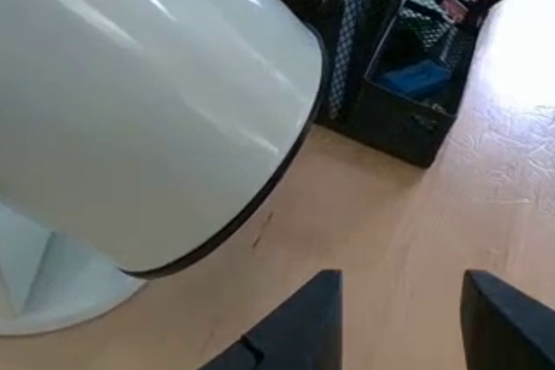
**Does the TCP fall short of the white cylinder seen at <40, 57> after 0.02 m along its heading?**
yes

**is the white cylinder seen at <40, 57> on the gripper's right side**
no

